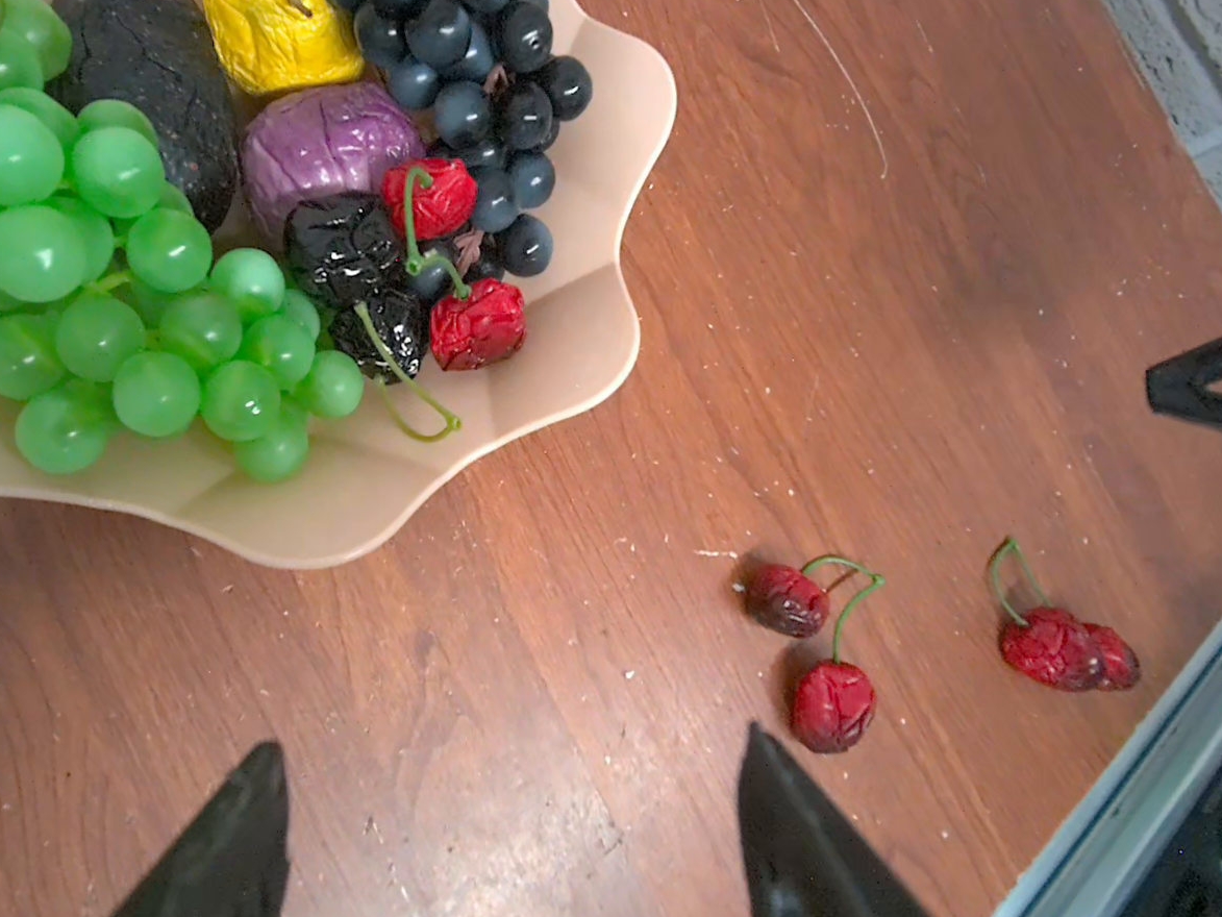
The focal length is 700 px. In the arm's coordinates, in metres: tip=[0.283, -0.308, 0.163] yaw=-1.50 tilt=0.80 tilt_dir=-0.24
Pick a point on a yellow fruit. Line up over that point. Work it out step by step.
Yellow fruit: at (281, 29)
Where the gripper would land: (376, 667)
Error right in the picture ≈ -0.045 m
Error up in the picture ≈ 0.177 m
Picture right, in the arm's axes = (cos(yaw), sin(yaw)) = (cos(-1.50), sin(-1.50)) = (0.071, -0.997)
Picture up, in the arm's axes = (-sin(yaw), cos(yaw)) = (0.997, 0.071)
Move = error right × picture right + error up × picture up = -0.045 × (0.071, -0.997) + 0.177 × (0.997, 0.071) = (0.173, 0.057) m
Goal = tip + move = (0.283, -0.308) + (0.173, 0.057) = (0.456, -0.251) m
Distance to move = √(0.173² + 0.057²) = 0.182 m
Lined up before the move (within 0.02 m)? 0.182 ≥ 0.02, so no
